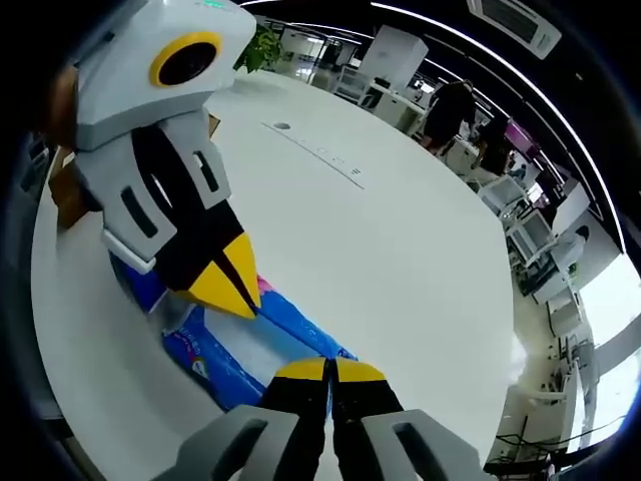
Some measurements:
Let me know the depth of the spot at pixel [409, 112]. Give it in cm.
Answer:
234.2 cm
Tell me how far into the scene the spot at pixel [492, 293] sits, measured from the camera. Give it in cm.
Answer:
34.9 cm
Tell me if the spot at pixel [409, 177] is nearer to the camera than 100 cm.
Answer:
yes
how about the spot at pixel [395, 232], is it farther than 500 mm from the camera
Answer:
no
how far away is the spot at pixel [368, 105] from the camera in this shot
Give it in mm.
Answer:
2585 mm
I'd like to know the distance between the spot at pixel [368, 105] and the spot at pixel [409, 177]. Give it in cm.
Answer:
301.9 cm
